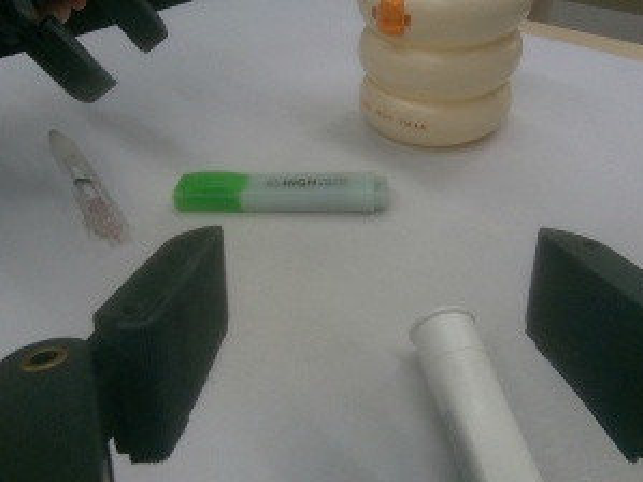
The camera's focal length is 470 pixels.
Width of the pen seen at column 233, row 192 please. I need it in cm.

2.0 cm, roughly.

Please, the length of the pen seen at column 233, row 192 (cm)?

Best guess, 12.0 cm.

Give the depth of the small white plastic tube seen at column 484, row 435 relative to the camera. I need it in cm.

I'd say 14.5 cm.

